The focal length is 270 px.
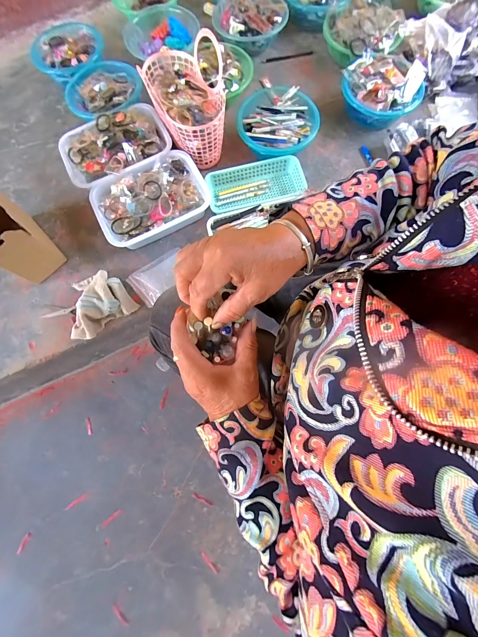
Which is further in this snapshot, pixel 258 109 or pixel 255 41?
pixel 255 41

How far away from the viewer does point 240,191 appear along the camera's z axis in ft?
2.59

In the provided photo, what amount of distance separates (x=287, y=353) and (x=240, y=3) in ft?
3.99

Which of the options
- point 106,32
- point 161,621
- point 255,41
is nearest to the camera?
point 161,621

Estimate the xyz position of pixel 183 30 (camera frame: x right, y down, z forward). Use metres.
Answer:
(-0.186, -0.971, 0.918)

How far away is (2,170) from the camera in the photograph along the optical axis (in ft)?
2.79

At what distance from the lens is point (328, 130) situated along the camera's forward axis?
0.84 meters

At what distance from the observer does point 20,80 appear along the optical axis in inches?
37.91

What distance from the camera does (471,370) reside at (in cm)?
12.4

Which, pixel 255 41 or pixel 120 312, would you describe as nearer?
pixel 120 312

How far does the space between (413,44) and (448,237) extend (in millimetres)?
1147

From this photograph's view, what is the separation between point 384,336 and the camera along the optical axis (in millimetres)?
143

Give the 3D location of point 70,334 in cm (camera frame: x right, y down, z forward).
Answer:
(-43.4, 4.0, 69.9)

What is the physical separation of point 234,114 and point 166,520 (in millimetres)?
1250

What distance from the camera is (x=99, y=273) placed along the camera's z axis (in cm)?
69.5

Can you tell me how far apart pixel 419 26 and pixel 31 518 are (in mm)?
1852

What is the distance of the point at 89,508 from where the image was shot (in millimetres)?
745

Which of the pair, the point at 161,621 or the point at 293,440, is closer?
the point at 293,440

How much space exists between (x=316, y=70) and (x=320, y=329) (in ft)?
3.66

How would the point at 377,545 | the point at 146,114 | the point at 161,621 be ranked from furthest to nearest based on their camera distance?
the point at 146,114 → the point at 161,621 → the point at 377,545

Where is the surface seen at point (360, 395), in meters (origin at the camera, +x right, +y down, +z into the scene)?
(0.083, 0.053, 0.186)

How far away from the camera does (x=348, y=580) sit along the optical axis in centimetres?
15.7

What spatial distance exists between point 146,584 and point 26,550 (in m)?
0.33
